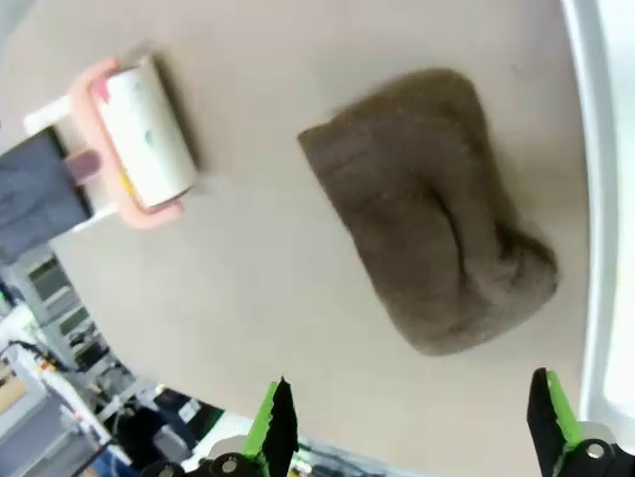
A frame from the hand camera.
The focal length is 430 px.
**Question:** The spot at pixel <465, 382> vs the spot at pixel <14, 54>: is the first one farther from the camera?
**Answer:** No

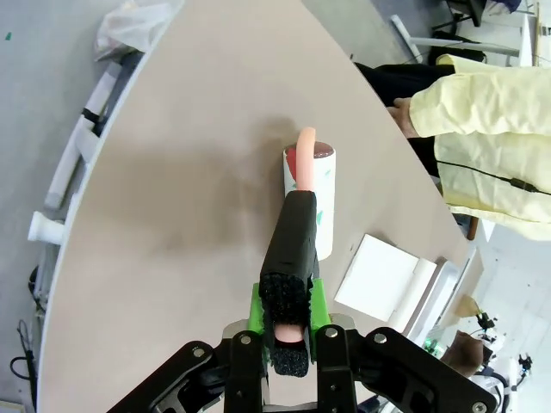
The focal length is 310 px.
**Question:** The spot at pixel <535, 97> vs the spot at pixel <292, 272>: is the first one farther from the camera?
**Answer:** Yes

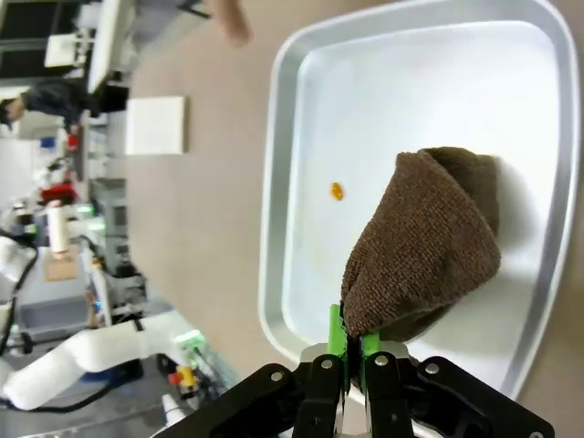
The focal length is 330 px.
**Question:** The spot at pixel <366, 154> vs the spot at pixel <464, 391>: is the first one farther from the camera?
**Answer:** Yes

